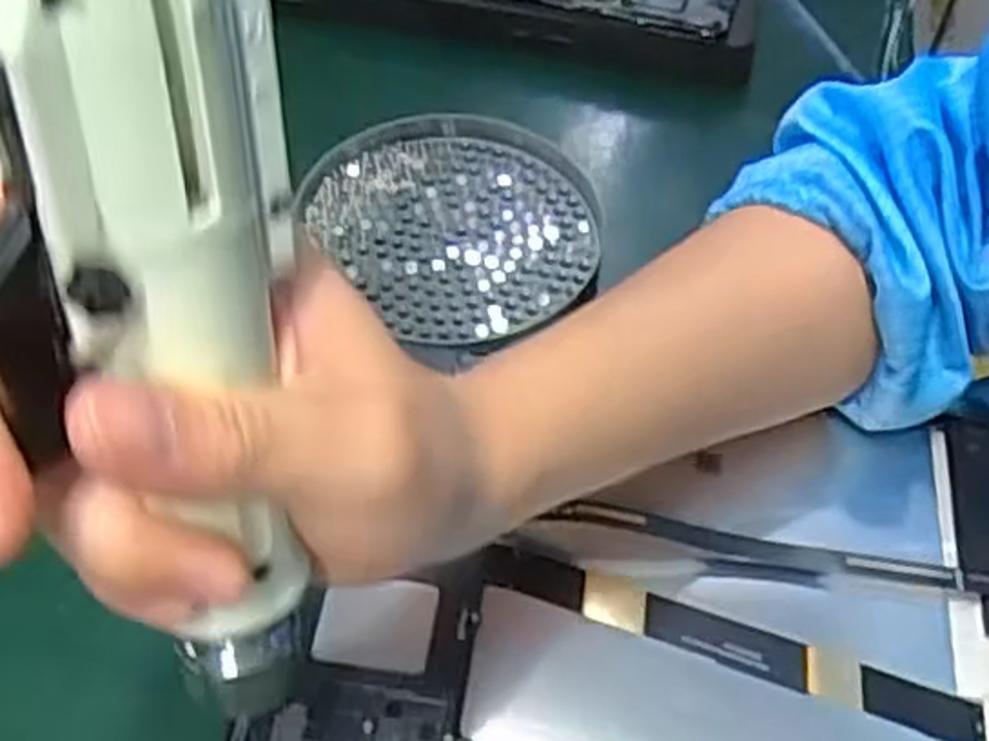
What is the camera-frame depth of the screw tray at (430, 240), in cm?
43.4
